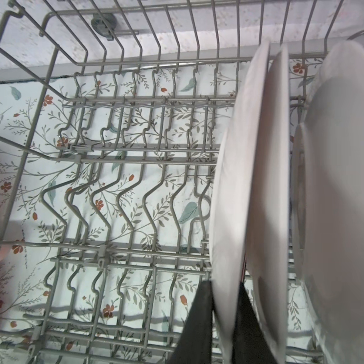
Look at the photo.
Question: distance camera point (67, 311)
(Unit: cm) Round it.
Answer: Roughly 26 cm.

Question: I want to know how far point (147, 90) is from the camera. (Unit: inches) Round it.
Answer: Roughly 12 in.

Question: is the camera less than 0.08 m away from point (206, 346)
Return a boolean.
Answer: True

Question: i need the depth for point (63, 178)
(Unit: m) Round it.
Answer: Roughly 0.31 m.

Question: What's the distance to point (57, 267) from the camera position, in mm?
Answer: Roughly 278 mm.

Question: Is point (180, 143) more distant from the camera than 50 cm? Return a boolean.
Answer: False

